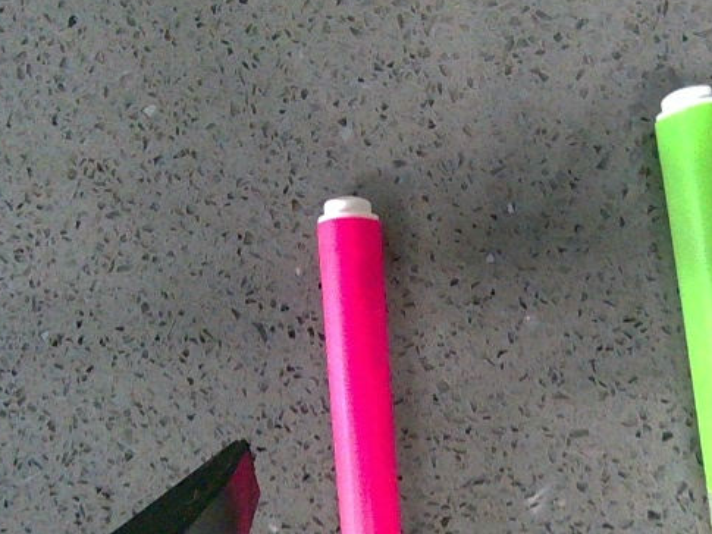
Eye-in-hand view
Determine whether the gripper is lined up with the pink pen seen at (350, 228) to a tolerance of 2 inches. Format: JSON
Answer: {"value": true}
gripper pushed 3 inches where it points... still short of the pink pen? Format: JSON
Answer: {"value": false}
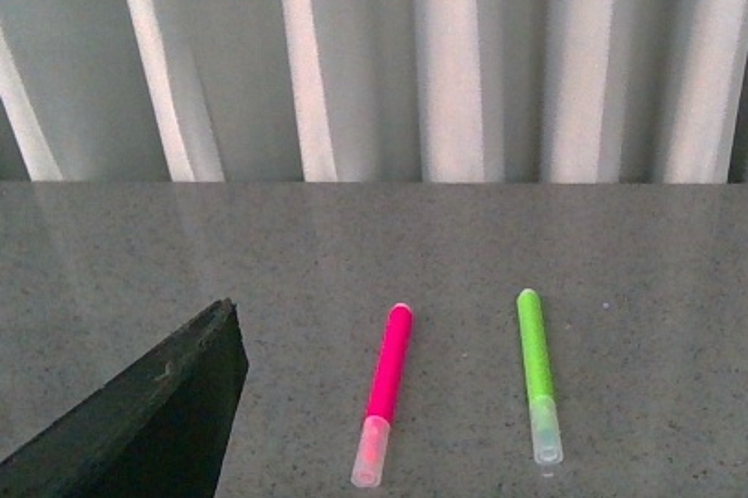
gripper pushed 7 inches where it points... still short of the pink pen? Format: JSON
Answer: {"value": true}
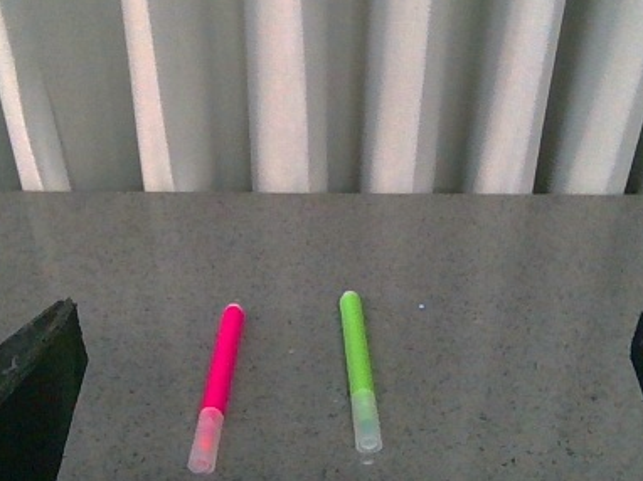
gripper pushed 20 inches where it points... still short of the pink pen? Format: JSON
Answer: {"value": false}
